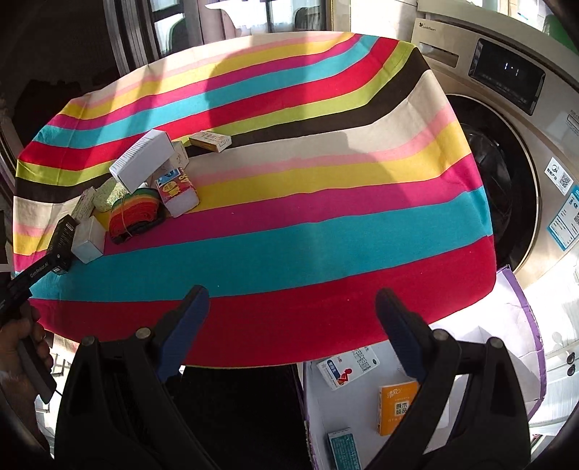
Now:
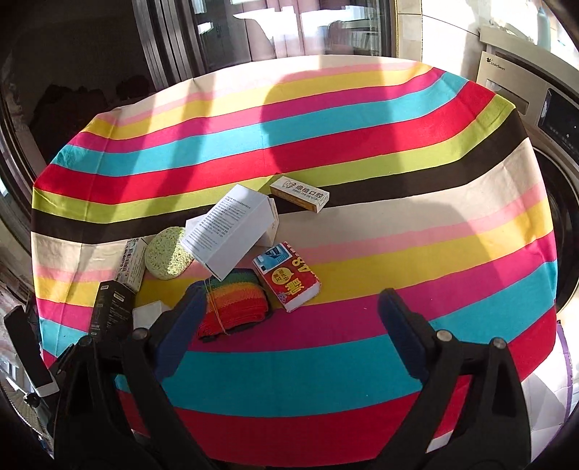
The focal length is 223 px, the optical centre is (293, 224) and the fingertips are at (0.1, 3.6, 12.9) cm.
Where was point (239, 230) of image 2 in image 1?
[142, 154]
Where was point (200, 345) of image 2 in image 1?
[112, 246]
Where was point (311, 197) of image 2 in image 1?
[214, 140]
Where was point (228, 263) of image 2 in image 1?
[134, 179]
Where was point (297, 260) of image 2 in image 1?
[182, 175]
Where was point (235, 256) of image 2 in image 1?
[141, 176]
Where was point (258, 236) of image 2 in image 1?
[161, 162]
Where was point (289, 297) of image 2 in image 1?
[168, 198]
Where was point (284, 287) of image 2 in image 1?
[168, 193]
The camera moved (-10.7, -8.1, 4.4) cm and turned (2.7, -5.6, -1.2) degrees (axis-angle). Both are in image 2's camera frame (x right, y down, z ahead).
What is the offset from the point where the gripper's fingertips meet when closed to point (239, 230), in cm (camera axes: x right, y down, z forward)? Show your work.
Same point in image 1: (142, 154)
Lens distortion: too large to triangulate
Depth ≈ 18.2 cm
Right of the camera = (x − centre x) × depth ÷ focal length = (239 − 293) × 18.2 ÷ 223 = -4.4 cm
Down from the camera = (y − centre y) × depth ÷ focal length = (230 − 224) × 18.2 ÷ 223 = 0.5 cm
From the fingertips = (right, down, depth) − fingertips = (-4.4, 0.5, 18.2) − (0.1, 3.6, 12.9) = (-4.5, -3.1, 5.3) cm
Would closing now pinch that exact spot? no
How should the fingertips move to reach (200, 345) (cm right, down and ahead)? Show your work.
Same point in image 1: (112, 246)
Lens distortion: too large to triangulate
Depth ≈ 18.0 cm
Right of the camera ≈ -9.0 cm
Down from the camera ≈ 11.8 cm
From the fingertips = (right, down, depth) − fingertips = (-9.0, 11.8, 18.0) − (0.1, 3.6, 12.9) = (-9.1, 8.2, 5.1) cm
Would closing now pinch that exact spot? no
